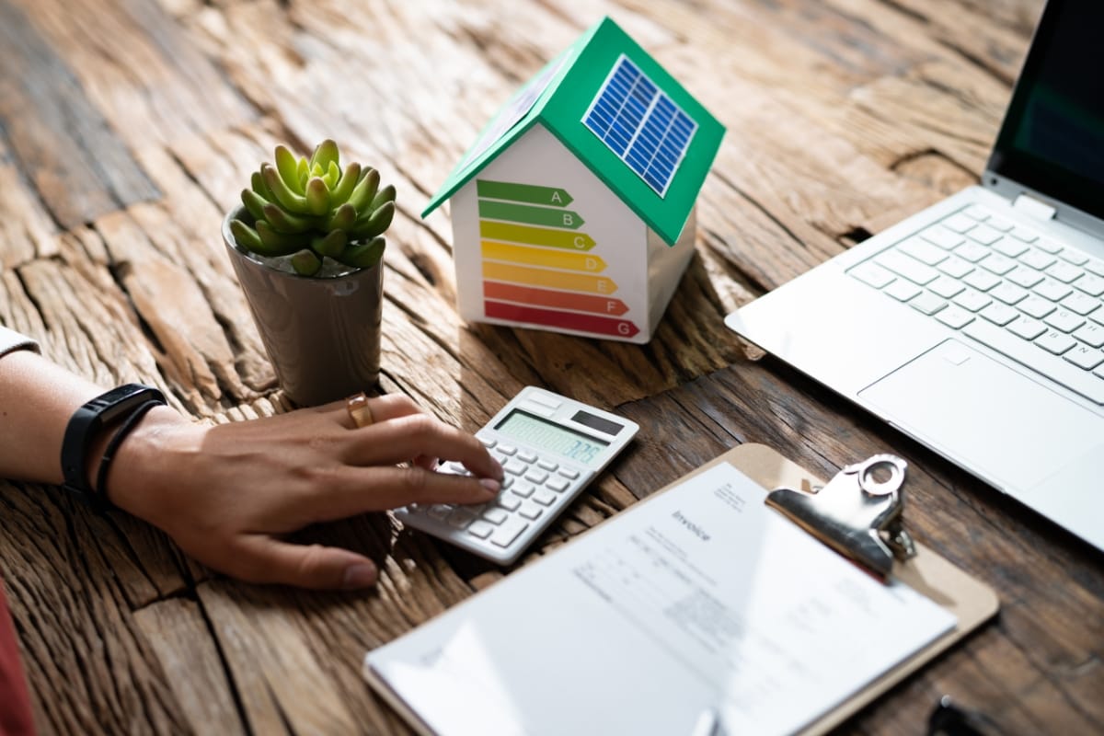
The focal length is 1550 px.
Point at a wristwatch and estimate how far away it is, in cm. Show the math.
Pixel: (93, 425)
Edges: (66, 488), (134, 383)
Size in pixels = √((134 − 66)² + (488 − 383)²) = 125 px
Physical size ≈ 5.8 cm
Distance = focal length × physical size ÷ size in pixels = 1550 × 5.8 ÷ 125 = 71.9 cm
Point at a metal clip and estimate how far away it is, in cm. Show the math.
Pixel: (856, 513)
Edges: (771, 491), (911, 537)
Size in pixels = √((911 − 771)² + (537 − 491)²) = 147 px
Physical size ≈ 6.5 cm
Distance = focal length × physical size ÷ size in pixels = 1550 × 6.5 ÷ 147 = 68.5 cm
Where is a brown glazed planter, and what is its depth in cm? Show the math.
Pixel: (315, 325)
Edges: (222, 223), (372, 384)
Size in pixels = √((372 − 222)² + (384 − 223)²) = 220 px
Physical size ≈ 10.7 cm
Distance = focal length × physical size ÷ size in pixels = 1550 × 10.7 ÷ 220 = 75.4 cm
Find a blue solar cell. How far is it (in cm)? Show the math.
Pixel: (640, 125)
Edges: (609, 74), (672, 176)
Size in pixels = √((672 − 609)² + (176 − 74)²) = 120 px
Physical size ≈ 6.2 cm
Distance = focal length × physical size ÷ size in pixels = 1550 × 6.2 ÷ 120 = 80.1 cm
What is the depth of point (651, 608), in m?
0.652
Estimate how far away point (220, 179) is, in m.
0.978
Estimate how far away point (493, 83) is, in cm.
107.2
